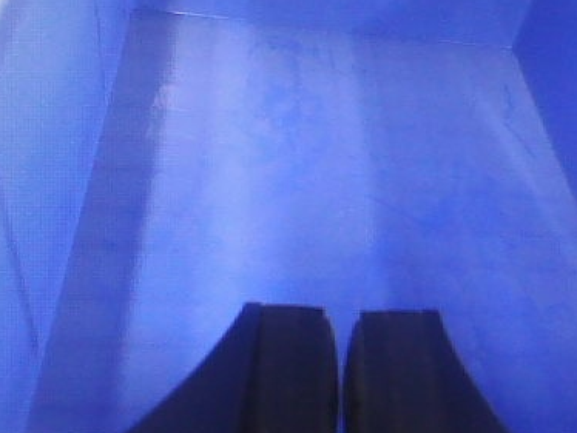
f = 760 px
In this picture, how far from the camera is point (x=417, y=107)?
21.3 in
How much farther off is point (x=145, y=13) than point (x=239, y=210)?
5.0 in
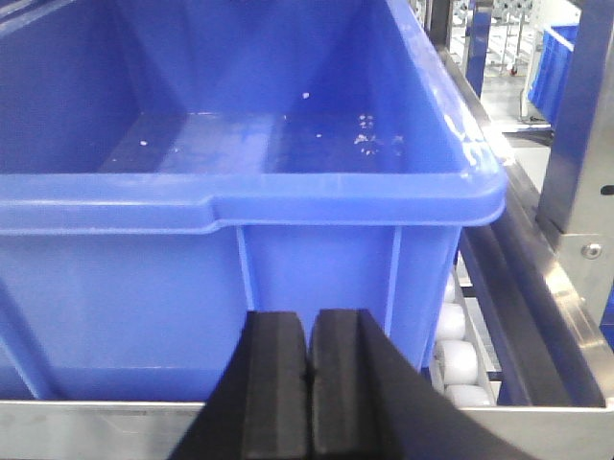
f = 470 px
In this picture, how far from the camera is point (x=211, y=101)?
25.3 in
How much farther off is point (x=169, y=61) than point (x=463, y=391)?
11.9 in
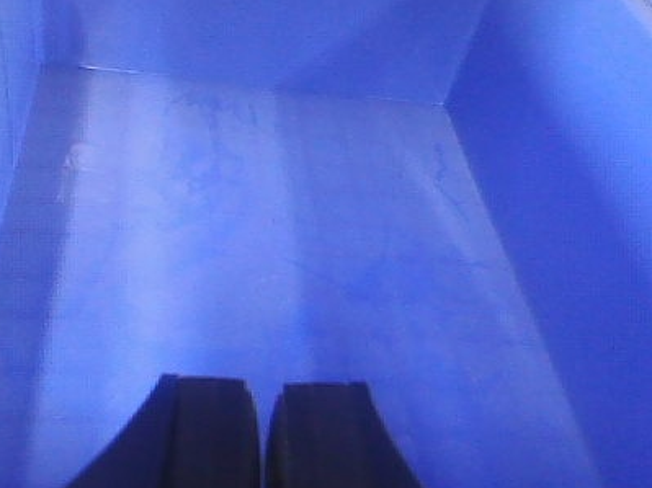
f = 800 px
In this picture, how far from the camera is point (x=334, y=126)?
23.0 in
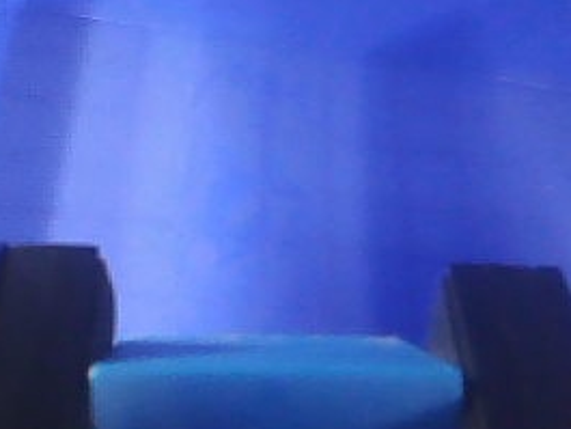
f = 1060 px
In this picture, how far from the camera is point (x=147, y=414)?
3.8 in
